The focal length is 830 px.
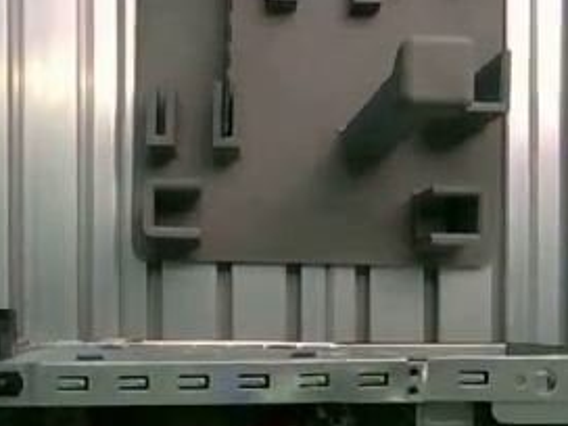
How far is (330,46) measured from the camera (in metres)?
0.48

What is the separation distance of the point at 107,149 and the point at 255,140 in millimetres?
84

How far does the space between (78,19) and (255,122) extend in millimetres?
116

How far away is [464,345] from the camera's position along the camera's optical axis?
0.46 meters

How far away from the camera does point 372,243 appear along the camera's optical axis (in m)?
0.48

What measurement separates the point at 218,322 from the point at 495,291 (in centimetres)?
16.1

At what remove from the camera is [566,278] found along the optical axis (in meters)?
0.49

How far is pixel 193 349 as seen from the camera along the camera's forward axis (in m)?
0.40

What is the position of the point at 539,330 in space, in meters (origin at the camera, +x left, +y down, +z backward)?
(-0.147, 0.069, -0.488)

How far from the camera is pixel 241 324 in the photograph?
46.6cm

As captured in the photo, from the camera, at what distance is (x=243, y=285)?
470 mm

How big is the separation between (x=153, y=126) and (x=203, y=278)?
0.290 ft

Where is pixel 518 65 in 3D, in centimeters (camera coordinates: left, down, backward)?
(-13.4, -8.3, -50.7)

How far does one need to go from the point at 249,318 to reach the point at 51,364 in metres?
0.19

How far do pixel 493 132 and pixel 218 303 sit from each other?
18.5cm

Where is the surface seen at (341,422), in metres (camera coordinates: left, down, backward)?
(-0.032, 0.118, -0.459)

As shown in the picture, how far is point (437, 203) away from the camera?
1.510 ft

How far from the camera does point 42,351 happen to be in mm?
346
